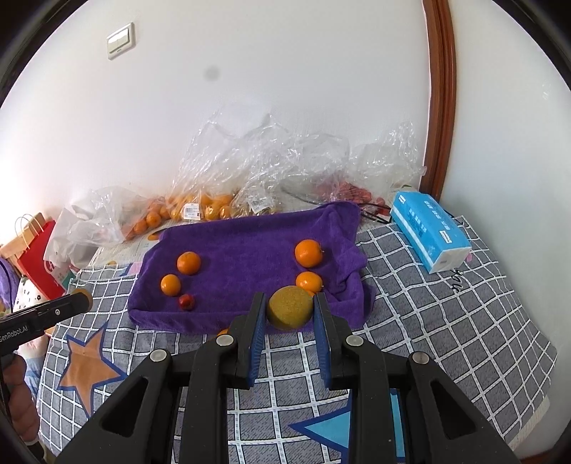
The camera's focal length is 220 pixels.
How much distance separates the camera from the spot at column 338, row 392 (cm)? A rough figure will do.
20 cm

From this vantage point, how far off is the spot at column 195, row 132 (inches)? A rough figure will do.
17 in

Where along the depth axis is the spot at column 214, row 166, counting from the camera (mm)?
439 mm

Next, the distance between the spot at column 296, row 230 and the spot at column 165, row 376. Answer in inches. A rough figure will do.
14 in

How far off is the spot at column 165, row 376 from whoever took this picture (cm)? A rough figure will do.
5 cm

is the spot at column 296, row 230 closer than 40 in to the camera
Yes

